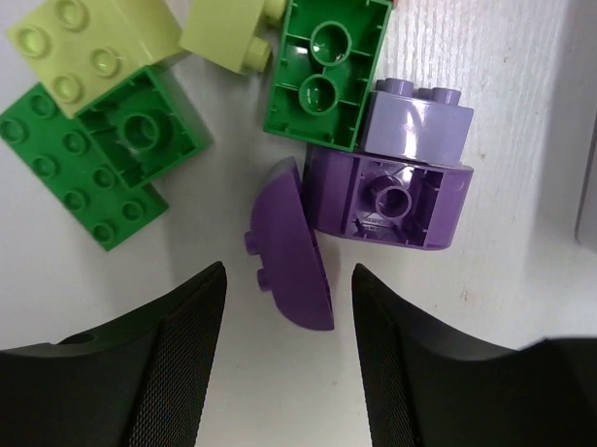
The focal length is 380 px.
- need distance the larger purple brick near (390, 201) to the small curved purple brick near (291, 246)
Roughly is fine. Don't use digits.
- four centimetres
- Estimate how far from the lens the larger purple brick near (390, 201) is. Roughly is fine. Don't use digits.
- fourteen centimetres
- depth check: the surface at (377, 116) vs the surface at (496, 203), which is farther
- the surface at (496, 203)
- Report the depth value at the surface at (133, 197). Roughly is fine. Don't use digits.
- fifteen centimetres
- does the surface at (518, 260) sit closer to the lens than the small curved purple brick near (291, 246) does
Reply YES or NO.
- NO
